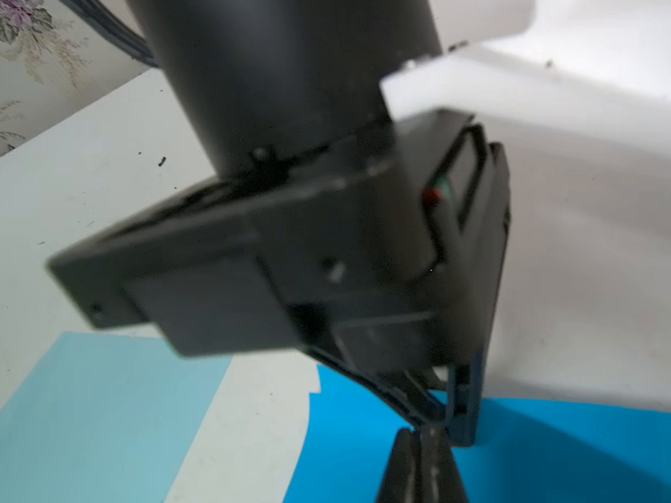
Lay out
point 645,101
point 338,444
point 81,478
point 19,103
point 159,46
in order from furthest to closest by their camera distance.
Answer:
point 19,103 → point 81,478 → point 338,444 → point 159,46 → point 645,101

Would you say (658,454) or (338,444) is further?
(338,444)

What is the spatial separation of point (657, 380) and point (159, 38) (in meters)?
0.17

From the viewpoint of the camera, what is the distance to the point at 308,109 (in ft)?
0.22

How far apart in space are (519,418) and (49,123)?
645mm

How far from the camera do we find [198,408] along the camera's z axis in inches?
7.07

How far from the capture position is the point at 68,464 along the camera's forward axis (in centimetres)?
18.9

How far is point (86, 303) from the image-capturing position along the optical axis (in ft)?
0.23

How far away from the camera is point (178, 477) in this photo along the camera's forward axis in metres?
0.16

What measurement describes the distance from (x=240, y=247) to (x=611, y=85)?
65mm

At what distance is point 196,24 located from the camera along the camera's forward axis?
0.07 metres

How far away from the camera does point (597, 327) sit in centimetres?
12.7

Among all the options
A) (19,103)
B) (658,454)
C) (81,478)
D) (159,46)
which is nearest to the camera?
(159,46)

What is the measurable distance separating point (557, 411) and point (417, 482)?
7.4 centimetres

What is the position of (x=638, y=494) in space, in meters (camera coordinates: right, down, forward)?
(0.089, 0.068, 0.096)

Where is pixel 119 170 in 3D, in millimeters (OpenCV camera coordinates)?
(-182, -68, 371)

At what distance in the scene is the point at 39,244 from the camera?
0.33m

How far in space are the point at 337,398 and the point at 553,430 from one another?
0.267 ft

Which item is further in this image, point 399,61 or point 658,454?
point 658,454

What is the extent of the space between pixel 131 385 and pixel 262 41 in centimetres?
18.5

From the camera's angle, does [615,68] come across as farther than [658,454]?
No

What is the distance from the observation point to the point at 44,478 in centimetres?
18.9

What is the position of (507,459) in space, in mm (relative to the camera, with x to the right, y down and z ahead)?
(57, 65, 116)
